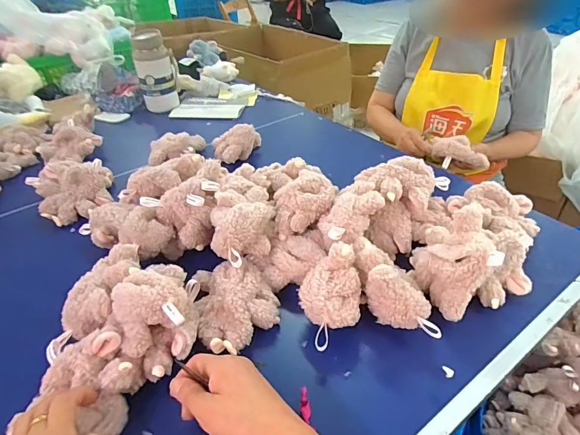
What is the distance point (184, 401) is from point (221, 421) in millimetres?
50

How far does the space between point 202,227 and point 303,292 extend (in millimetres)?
191

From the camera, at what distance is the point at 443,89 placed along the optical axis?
0.949 meters

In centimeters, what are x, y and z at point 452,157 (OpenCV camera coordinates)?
(35.6, -13.1, 83.6)

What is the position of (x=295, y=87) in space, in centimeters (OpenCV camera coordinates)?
(2.3, -53.5, 156.6)

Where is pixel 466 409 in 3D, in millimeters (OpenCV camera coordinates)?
(187, 203, 403)

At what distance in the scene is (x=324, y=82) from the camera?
5.367 feet

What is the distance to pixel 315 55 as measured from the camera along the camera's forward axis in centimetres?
152.2

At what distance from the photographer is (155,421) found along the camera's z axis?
40.9 cm

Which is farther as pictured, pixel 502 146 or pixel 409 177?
pixel 502 146

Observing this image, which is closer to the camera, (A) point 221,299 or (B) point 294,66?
(A) point 221,299

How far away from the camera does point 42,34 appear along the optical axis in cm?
125.7

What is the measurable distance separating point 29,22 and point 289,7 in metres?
1.506

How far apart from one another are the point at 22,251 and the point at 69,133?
31.3 centimetres

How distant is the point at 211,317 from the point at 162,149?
1.616ft

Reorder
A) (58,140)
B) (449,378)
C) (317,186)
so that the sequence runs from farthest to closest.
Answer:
(58,140) > (317,186) > (449,378)

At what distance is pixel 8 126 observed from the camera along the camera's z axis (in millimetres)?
922

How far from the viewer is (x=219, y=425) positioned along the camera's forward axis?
332 millimetres

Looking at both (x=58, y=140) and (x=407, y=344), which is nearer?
(x=407, y=344)

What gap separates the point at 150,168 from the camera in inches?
25.08

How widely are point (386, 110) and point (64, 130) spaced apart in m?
0.822

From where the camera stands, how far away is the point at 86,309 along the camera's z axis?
0.454 m

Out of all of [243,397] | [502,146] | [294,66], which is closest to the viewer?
[243,397]
